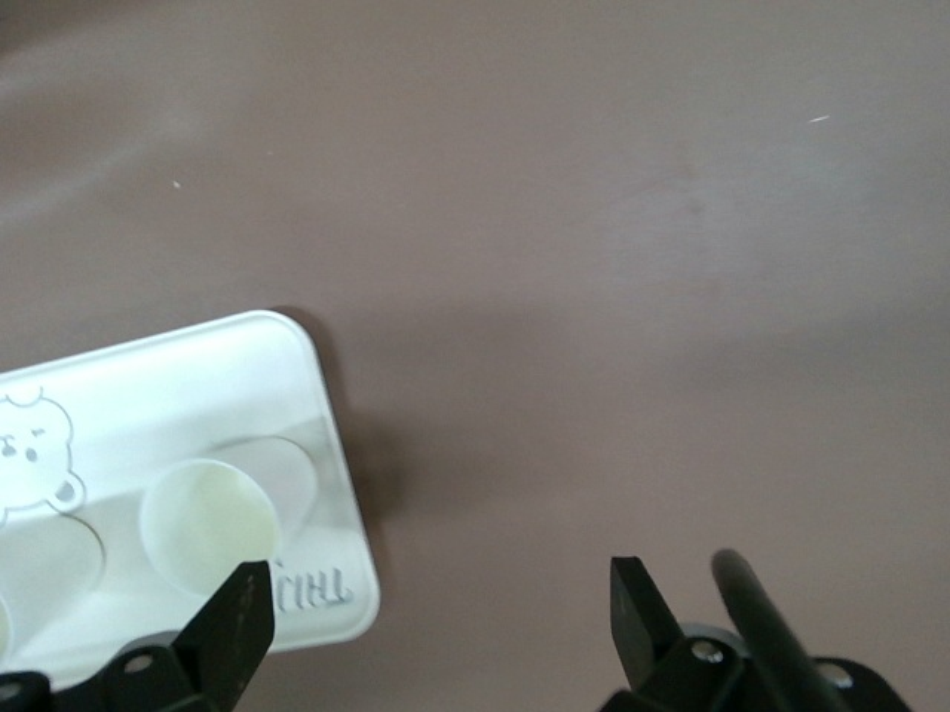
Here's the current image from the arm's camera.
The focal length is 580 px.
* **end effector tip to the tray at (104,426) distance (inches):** 13
